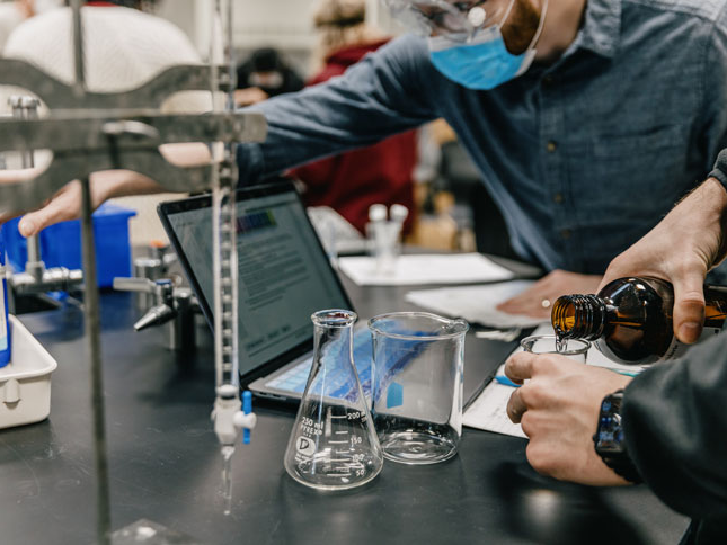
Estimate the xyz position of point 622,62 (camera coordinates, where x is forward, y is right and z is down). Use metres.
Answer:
(1.50, 0.55, -0.44)

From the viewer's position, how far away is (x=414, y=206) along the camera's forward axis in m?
3.54

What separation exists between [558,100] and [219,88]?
1096mm

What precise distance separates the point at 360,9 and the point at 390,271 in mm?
1876

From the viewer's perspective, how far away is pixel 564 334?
95 centimetres

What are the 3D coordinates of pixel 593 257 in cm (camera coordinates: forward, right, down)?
(166, 54, -4)

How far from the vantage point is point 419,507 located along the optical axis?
2.47 feet

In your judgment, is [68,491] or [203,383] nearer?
[68,491]

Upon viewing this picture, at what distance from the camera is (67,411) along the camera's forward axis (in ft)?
3.24

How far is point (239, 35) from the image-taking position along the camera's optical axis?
6.40 metres

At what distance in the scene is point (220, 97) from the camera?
0.62 metres

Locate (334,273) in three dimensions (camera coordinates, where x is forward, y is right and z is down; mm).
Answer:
(1358, -56, 1)

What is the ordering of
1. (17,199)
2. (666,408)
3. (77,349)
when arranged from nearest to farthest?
(17,199) → (666,408) → (77,349)

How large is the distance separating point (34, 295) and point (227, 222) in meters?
1.08

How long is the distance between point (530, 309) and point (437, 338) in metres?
0.70

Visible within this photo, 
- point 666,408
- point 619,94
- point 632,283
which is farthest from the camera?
point 619,94

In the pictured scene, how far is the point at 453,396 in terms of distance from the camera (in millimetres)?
881

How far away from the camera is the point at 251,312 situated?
1131mm

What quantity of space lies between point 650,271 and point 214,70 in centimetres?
68

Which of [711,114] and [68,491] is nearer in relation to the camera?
[68,491]

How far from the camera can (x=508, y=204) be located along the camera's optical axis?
179 centimetres

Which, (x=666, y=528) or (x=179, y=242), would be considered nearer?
(x=666, y=528)

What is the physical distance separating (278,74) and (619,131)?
119 inches
